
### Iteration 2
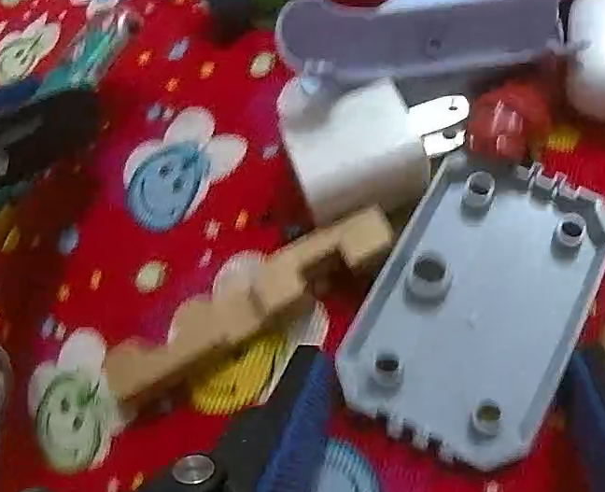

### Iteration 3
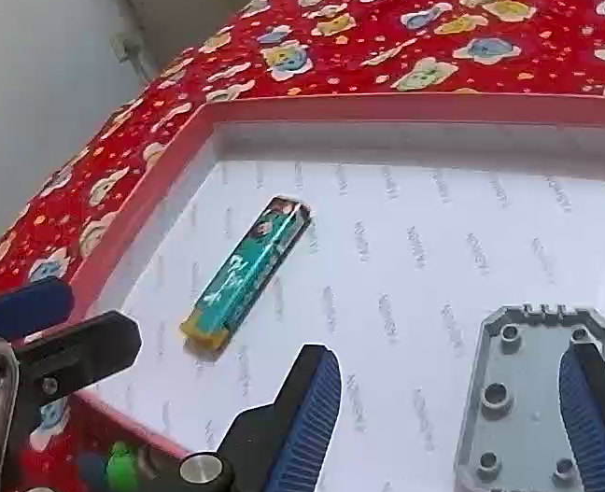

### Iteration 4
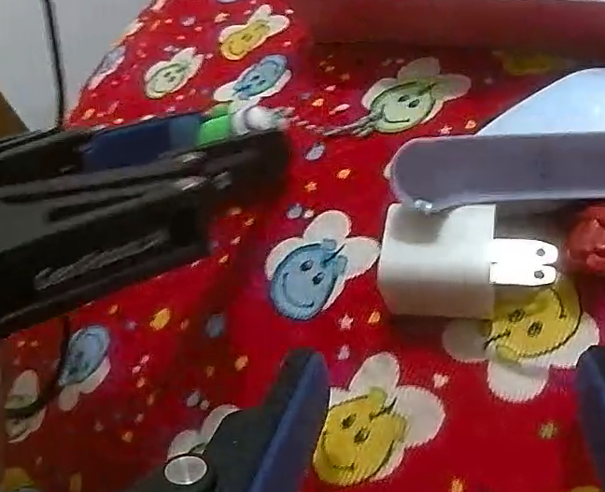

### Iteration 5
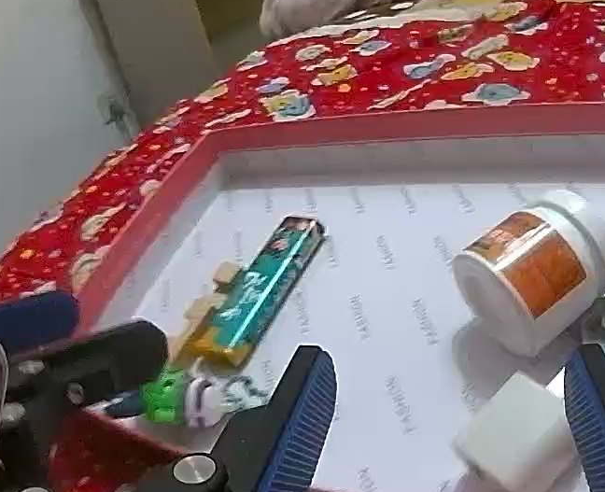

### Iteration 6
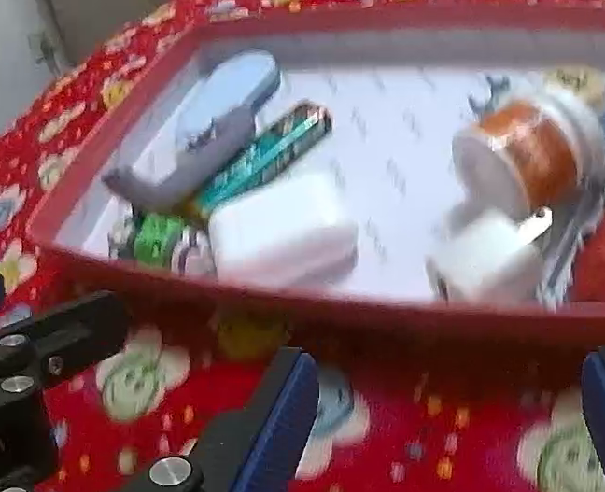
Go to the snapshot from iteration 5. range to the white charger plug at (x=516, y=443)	0.136 m
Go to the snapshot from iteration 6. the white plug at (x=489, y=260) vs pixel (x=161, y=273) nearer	the white plug at (x=489, y=260)
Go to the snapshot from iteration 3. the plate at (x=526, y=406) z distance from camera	0.169 m
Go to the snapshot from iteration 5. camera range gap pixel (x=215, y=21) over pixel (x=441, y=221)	1.147 m
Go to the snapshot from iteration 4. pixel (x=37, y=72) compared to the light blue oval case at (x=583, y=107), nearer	the light blue oval case at (x=583, y=107)
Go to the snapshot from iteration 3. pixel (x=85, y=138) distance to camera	1.499 m
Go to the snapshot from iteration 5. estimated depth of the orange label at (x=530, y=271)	0.158 m
